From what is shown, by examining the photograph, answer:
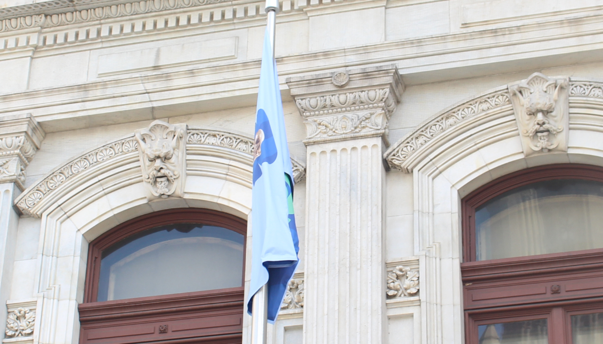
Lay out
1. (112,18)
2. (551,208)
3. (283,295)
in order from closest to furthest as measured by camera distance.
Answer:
(283,295)
(551,208)
(112,18)

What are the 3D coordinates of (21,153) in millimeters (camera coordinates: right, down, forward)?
(-3469, -225, 23646)

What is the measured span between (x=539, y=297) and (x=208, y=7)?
676 centimetres

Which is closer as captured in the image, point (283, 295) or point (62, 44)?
point (283, 295)

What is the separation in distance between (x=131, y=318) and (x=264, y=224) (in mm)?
5182

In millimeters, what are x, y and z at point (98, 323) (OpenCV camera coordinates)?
(-2357, 1762, 22098)

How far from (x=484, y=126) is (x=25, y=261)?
5.75 metres

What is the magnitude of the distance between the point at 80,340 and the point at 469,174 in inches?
194

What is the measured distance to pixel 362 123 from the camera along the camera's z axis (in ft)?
70.9

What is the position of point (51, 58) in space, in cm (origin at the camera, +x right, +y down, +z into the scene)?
(-327, -149, 2496)

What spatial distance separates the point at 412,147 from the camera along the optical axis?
70.0ft

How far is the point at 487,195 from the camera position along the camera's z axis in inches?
839

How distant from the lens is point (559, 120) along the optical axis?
2085cm

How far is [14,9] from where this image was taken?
25.0 meters

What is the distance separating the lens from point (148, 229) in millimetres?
23233

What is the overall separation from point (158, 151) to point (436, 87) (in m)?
3.39

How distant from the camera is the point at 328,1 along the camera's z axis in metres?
23.6

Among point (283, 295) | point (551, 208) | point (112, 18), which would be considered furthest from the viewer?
point (112, 18)

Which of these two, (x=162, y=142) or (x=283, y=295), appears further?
(x=162, y=142)

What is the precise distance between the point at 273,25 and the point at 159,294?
15.8ft

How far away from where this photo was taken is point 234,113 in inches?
918

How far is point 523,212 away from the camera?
21053 mm
